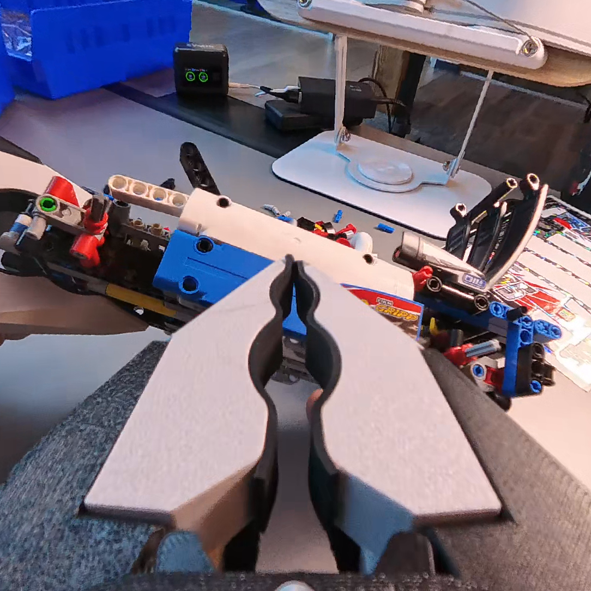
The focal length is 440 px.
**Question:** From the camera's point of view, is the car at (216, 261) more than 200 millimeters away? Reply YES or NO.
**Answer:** NO

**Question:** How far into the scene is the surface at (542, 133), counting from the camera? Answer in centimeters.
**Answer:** 270.7 centimeters

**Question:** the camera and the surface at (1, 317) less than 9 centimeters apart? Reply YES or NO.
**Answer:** NO

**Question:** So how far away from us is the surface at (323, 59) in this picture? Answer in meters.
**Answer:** 3.430 meters

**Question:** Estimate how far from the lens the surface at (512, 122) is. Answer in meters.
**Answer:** 2.784 meters

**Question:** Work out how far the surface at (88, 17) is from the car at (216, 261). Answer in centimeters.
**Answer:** 57.5 centimeters

